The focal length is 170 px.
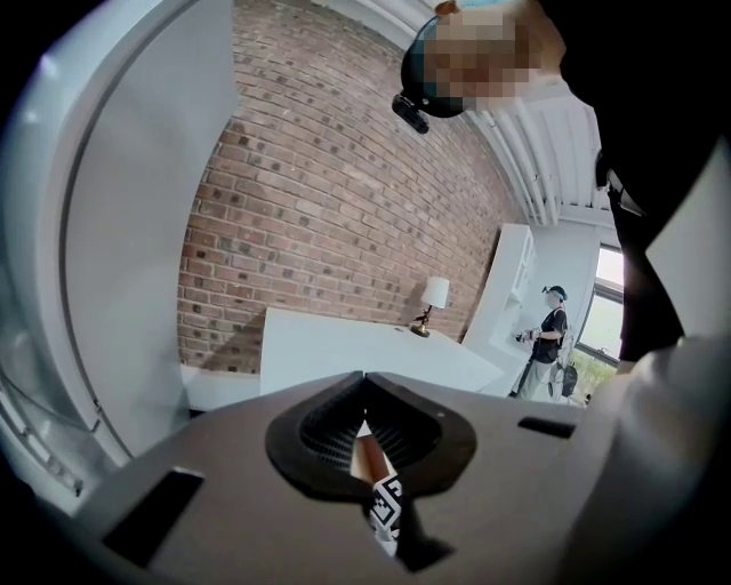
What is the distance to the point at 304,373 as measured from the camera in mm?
415

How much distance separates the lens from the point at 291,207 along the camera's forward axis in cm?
63.8

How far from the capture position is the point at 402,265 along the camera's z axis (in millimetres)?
1009

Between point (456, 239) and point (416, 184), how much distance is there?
0.552 metres

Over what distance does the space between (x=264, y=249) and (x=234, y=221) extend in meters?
0.165

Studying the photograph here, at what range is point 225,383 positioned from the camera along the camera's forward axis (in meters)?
0.625

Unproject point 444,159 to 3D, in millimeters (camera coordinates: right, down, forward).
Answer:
(528, -878, 937)

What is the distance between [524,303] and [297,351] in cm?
278.6

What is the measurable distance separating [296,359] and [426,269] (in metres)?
0.965

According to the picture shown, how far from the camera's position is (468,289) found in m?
1.496

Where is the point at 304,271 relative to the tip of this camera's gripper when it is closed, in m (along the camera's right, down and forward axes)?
(-0.287, -0.134, 0.633)

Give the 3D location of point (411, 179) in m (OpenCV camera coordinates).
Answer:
(0.258, -0.625, 0.867)

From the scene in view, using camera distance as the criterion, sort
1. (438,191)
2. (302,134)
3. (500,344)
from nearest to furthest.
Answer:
(302,134) < (438,191) < (500,344)

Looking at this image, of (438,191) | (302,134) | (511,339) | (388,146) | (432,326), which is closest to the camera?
(302,134)

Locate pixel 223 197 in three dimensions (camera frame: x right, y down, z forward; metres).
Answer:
(-0.547, -0.353, 0.496)

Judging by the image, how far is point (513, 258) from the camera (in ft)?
4.308

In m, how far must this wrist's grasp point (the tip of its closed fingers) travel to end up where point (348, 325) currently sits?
0.764

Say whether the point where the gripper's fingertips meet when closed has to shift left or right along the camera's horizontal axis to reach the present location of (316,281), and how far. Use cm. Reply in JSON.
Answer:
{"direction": "left", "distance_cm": 24.0}

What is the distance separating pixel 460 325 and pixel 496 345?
1.321 ft

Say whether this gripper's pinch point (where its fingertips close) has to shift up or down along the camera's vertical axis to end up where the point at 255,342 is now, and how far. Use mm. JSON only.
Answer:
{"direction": "down", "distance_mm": 198}

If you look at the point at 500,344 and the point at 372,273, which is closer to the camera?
the point at 372,273

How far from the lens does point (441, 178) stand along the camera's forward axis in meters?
0.969

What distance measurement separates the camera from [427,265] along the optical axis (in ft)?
3.673

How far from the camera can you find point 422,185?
91.1cm

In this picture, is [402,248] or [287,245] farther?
[402,248]

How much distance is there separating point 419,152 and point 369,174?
400 millimetres
